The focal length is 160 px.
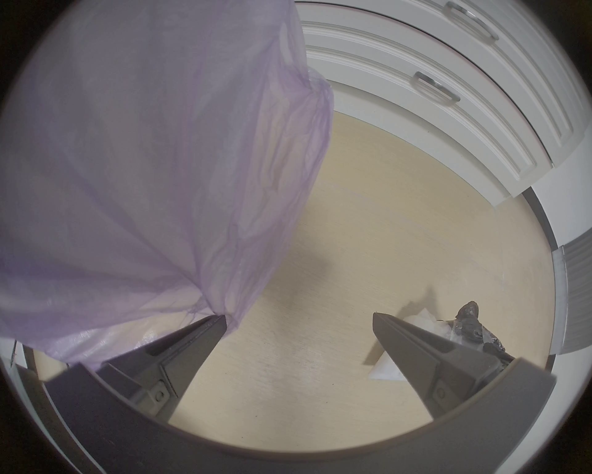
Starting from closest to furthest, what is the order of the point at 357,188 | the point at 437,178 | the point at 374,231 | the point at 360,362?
the point at 360,362 < the point at 374,231 < the point at 357,188 < the point at 437,178

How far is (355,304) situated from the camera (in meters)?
0.20

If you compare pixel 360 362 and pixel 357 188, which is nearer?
pixel 360 362

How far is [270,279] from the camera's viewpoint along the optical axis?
8.03 inches

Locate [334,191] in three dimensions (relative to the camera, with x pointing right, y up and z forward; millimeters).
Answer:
(64, 77, 259)

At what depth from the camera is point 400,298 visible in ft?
0.66

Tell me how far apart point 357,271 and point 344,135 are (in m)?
0.30

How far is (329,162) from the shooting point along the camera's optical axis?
0.28 m

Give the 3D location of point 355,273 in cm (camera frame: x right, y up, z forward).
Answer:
(8.2, -5.0, 21.1)

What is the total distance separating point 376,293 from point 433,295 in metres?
0.11

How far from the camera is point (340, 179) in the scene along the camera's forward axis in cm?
26.8

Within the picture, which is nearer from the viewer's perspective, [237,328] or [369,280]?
[237,328]

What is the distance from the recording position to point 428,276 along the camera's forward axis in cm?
21.4

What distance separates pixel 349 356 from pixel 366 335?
0.116 ft

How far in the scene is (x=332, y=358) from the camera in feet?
0.56

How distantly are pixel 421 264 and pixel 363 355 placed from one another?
0.555 feet

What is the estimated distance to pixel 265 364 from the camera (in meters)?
0.16

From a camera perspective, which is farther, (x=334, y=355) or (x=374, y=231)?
(x=374, y=231)

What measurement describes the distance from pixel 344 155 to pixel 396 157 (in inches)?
5.37

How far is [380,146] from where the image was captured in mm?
316

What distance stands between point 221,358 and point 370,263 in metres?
0.24

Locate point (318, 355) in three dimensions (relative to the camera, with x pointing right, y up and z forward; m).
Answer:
(0.028, -0.147, 0.171)

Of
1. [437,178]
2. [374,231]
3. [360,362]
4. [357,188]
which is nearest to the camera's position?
[360,362]
